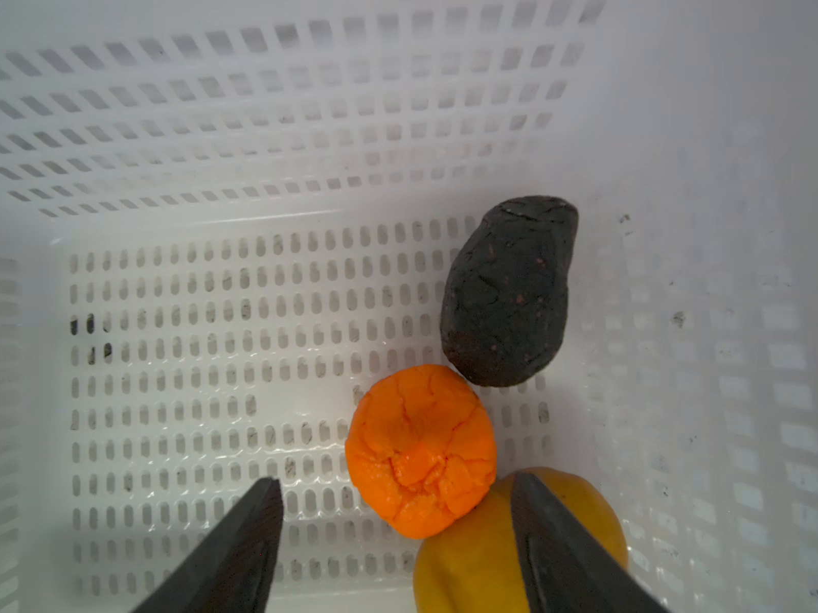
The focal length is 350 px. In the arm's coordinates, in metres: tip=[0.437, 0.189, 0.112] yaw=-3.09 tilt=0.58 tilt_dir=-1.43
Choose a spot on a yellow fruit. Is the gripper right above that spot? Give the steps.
Yellow fruit: at (468, 571)
Where the gripper would land: (394, 449)
Offset right in the image ≈ 0.027 m
Offset up in the image ≈ -0.040 m
Image right, in the arm's axes = (cos(yaw), sin(yaw)) = (cos(-3.09), sin(-3.09)) = (-0.999, -0.052)
Image up, in the arm's axes = (-sin(yaw), cos(yaw)) = (0.052, -0.999)
Move = offset right × image right + offset up × image up = 0.027 × (-0.999, -0.052) + (-0.040) × (0.052, -0.999) = (-0.029, 0.039) m
New position = tip + move = (0.437, 0.189) + (-0.029, 0.039) = (0.408, 0.228) m
Length of the move = √((-0.029)² + 0.039²) = 0.049 m
Lined up (within 0.02 m)? 0.049 ≥ 0.02, so no
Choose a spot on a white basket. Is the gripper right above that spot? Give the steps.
White basket: at (220, 180)
Where the gripper would land: (394, 449)
Offset right in the image ≈ -0.083 m
Offset up in the image ≈ 0.110 m
Image right, in the arm's axes = (cos(yaw), sin(yaw)) = (cos(-3.09), sin(-3.09)) = (-0.999, -0.052)
Image up, in the arm's axes = (-sin(yaw), cos(yaw)) = (0.052, -0.999)
Move = offset right × image right + offset up × image up = -0.083 × (-0.999, -0.052) + 0.110 × (0.052, -0.999) = (0.089, -0.106) m
New position = tip + move = (0.437, 0.189) + (0.089, -0.106) = (0.526, 0.083) m
Length of the move = √(0.089² + (-0.106)²) = 0.138 m
Lined up (within 0.02 m)? 0.138 ≥ 0.02, so no
